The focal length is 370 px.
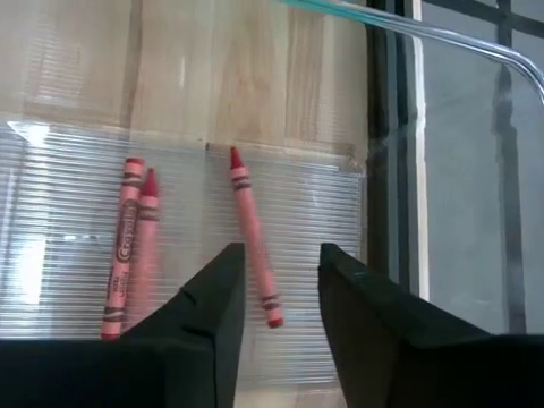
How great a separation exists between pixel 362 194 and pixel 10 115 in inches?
7.32

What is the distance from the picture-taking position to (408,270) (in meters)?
0.204

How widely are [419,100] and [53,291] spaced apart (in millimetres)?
226

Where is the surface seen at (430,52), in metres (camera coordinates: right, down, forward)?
(0.099, -0.095, 0.234)

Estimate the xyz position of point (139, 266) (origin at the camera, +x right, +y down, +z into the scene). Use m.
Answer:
(-0.064, 0.030, 0.174)

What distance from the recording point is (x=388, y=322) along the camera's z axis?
0.217 feet

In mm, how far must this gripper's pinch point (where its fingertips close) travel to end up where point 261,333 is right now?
95

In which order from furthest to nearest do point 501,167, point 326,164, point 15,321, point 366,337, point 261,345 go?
point 501,167
point 326,164
point 261,345
point 15,321
point 366,337

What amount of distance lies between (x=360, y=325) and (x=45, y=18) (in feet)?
0.659

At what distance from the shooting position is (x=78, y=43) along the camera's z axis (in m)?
0.178

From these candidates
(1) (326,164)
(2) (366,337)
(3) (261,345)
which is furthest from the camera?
(1) (326,164)

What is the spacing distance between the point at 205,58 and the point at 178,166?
63 millimetres

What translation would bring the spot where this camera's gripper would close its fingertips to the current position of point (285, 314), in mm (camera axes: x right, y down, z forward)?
(2, 41, 86)

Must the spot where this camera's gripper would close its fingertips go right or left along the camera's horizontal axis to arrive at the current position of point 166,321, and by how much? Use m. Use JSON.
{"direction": "left", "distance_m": 0.023}

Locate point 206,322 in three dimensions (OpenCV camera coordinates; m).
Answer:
(-0.011, 0.020, 0.062)

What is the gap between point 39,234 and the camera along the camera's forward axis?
0.162m

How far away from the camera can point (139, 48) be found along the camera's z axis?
18.8cm

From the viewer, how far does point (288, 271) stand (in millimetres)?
199

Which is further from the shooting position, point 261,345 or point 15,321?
point 261,345

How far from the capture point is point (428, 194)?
22.1cm

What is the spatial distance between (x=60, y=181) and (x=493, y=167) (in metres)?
0.259

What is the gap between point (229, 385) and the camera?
0.077 m

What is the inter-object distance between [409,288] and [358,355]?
13.6 centimetres

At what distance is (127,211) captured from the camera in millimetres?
175

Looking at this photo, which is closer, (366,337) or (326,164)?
(366,337)

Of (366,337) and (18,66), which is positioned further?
(18,66)

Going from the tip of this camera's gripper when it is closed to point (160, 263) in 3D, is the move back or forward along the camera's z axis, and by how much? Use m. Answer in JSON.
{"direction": "forward", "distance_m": 0.068}
